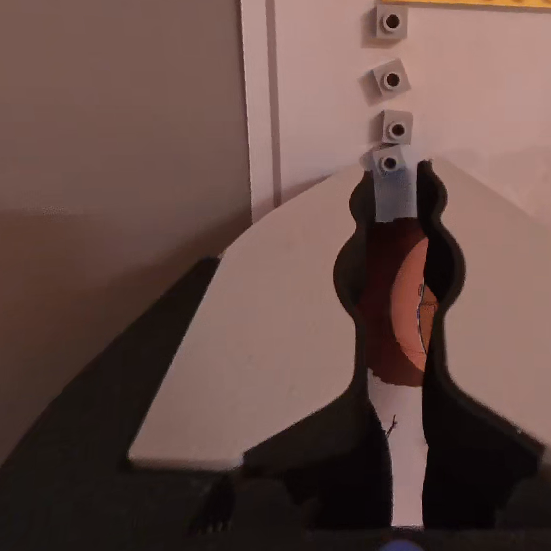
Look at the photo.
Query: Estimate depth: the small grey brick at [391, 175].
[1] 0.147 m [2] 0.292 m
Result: [1]
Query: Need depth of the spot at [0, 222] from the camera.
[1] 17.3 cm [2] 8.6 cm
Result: [1]
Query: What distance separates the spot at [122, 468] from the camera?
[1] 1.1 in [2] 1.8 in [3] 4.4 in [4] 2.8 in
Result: [4]
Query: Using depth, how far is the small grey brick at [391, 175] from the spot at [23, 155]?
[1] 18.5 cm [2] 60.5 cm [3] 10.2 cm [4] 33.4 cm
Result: [3]
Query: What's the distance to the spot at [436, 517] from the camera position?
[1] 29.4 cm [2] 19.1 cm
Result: [2]
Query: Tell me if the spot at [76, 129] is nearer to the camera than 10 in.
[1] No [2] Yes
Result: [2]
